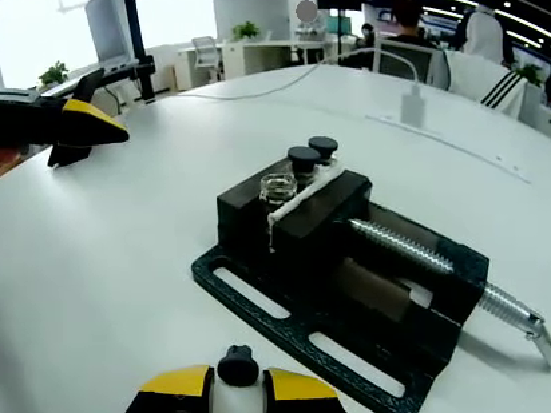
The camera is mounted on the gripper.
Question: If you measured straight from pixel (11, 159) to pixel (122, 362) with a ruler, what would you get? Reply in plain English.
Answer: Estimated: 15.1 cm.

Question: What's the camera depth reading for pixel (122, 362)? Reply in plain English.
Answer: It's about 11.4 cm away.

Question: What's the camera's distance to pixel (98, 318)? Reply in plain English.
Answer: About 13.6 cm from the camera.

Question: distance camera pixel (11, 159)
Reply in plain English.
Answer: I'd say 12.5 cm.

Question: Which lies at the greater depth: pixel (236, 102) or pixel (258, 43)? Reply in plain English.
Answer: Farther: pixel (258, 43)

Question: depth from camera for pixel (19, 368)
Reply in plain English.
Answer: The depth is 9.6 cm.

